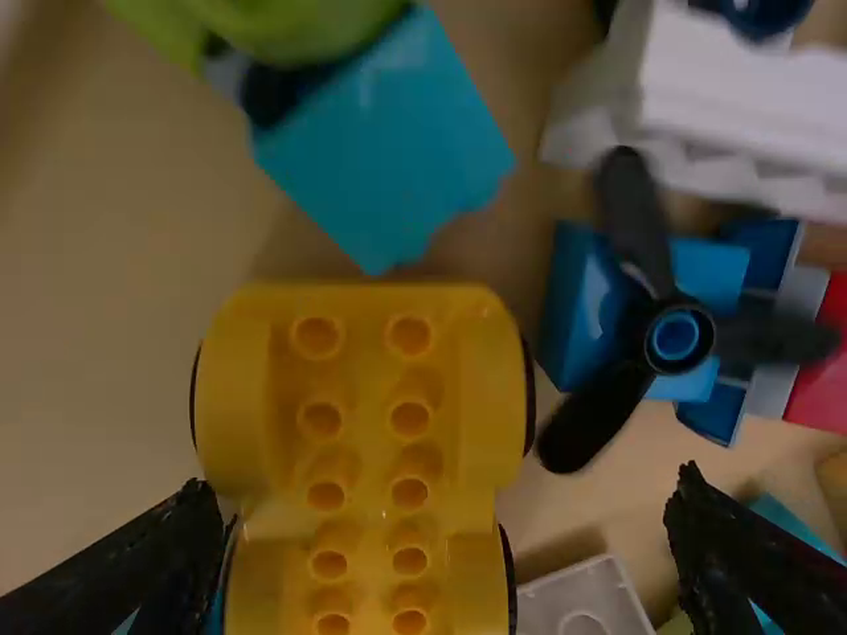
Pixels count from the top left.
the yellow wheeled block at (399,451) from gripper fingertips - 1.5 cm
